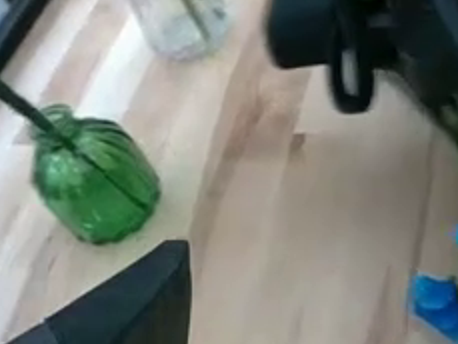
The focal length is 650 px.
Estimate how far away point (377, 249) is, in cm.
34.3
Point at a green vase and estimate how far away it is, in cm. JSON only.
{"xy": [97, 185], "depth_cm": 36.9}
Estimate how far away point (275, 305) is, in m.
0.339
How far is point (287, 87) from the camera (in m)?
0.437
